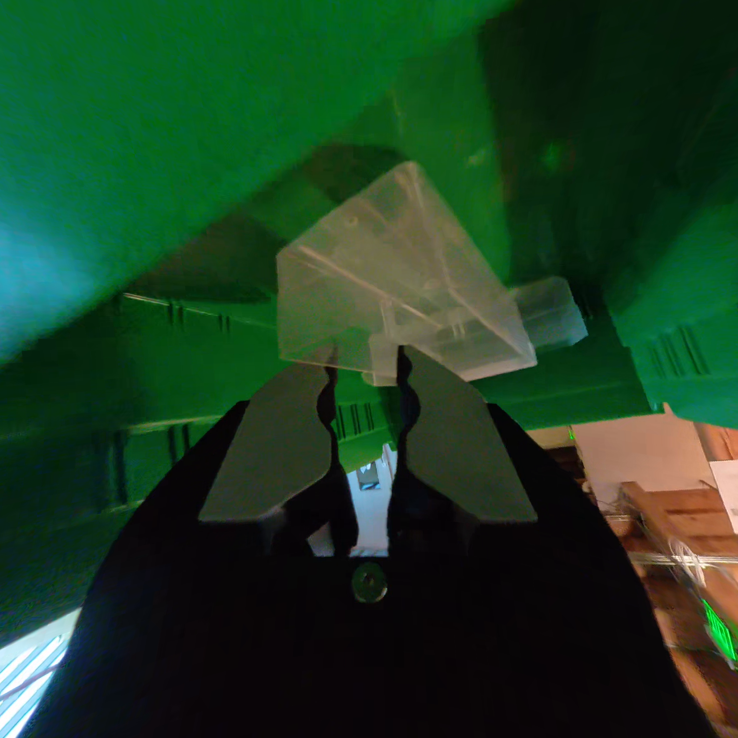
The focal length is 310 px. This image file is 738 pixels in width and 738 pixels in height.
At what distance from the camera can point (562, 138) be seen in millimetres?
85

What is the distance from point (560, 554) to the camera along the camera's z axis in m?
0.058

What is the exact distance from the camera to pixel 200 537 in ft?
0.195

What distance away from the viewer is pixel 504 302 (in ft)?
0.478

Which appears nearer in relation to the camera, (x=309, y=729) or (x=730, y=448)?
(x=309, y=729)

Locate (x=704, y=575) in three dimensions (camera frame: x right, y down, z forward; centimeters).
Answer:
(320.1, 197.3, 295.2)

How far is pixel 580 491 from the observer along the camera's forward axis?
0.069 metres

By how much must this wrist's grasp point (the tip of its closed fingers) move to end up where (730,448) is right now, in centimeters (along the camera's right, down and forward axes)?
(230.2, 51.6, 182.5)

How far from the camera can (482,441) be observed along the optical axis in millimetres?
81

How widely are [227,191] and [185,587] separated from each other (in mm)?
74

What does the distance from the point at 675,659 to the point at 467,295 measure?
4710 mm

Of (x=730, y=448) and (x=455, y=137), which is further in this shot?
(x=730, y=448)

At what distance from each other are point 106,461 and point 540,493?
12.9 centimetres

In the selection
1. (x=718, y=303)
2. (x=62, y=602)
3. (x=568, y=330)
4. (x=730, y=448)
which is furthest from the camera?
(x=730, y=448)

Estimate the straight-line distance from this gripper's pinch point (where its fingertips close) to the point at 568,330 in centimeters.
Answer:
12.9

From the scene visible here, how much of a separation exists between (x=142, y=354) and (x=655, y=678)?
15.4cm

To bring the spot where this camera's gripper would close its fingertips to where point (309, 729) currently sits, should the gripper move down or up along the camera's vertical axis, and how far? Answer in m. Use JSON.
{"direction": "down", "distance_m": 0.051}

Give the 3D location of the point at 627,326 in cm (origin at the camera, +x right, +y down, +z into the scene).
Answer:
(16.9, -2.8, 20.2)

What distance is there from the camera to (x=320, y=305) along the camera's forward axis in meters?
0.090

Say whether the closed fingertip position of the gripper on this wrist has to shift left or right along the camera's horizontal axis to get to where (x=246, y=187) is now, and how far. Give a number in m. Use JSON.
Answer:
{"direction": "left", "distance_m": 0.029}

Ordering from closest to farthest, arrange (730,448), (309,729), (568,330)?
(309,729) < (568,330) < (730,448)

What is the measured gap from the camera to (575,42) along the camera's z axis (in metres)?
0.061

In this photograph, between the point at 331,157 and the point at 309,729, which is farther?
the point at 331,157

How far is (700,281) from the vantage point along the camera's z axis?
0.389 feet

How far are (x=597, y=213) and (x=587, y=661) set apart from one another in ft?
0.491

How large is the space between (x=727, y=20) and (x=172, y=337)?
177 millimetres

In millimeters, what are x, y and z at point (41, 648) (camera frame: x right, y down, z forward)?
(-4445, 3793, 4205)
